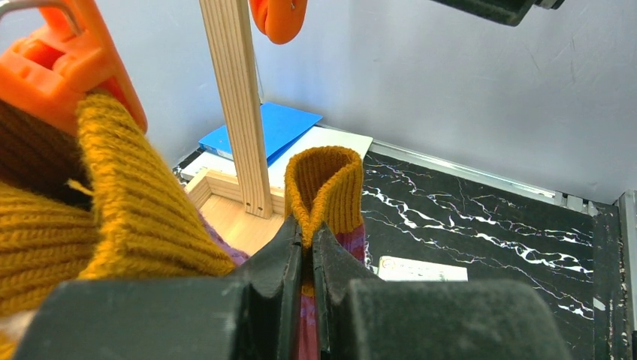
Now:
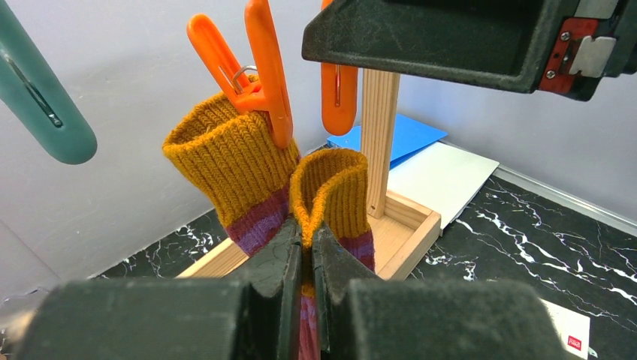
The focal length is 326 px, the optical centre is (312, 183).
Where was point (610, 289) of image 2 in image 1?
[476, 236]
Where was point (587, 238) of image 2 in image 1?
[452, 194]
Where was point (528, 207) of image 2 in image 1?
[403, 176]
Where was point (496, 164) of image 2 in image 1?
[371, 140]
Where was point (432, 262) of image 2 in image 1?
hidden
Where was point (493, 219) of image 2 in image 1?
[376, 194]
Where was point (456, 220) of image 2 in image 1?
hidden
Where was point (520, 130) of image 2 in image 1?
[384, 104]
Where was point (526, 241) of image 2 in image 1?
[407, 208]
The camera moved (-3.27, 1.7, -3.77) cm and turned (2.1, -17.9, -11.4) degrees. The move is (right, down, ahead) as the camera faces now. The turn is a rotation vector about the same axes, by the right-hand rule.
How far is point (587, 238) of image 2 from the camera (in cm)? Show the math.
In image 1: (452, 194)
Lens distortion: small
Without the rotation = (452, 194) rotated by (-2.1, 17.9, 11.4) degrees = (589, 255)
Parallax in y = 255 - 238 = 17 px
Pixels from centre = 255 - 183 = 72 px
Depth = (focal length · move down - pixels from centre · move ahead) / parallax = (326 · 1.7 - 72 · (-3.77)) / 17 = (554.2 - (-271.44)) / 17 = 825.64 / 17 = 48.6 cm
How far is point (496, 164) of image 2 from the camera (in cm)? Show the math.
In image 1: (371, 140)
Lens distortion: small
Without the rotation = (371, 140) rotated by (-2.1, 17.9, 11.4) degrees = (493, 173)
Parallax in y = 173 - 164 = 9 px, too small to triangulate
Depth by eye ≈ 63.3 cm
